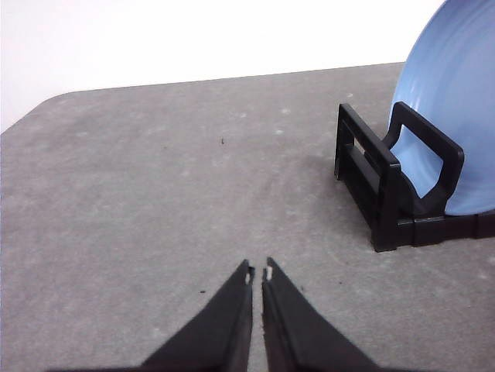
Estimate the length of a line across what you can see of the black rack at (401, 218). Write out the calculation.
True size ≈ 13.2 cm
Edge pixels: (402, 102), (422, 245)
Size in pixels = √((422 − 402)² + (245 − 102)²) = 144 px
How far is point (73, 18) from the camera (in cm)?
62.7
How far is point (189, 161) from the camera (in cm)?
42.8
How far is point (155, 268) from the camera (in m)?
0.282
